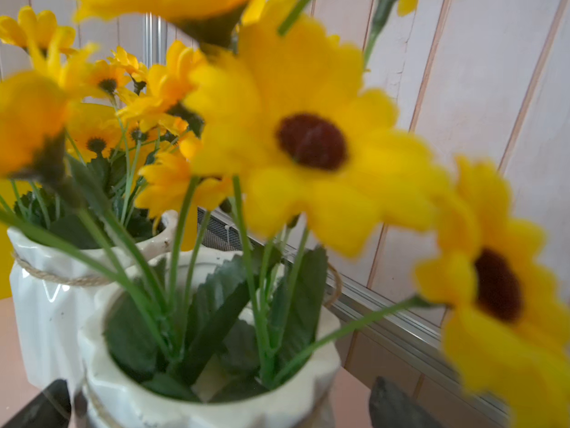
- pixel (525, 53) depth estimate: 292 mm.
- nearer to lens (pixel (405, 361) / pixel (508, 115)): Pixel (508, 115).
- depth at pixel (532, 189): 298 mm.
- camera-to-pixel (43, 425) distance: 64 mm.
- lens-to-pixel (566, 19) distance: 275 mm.
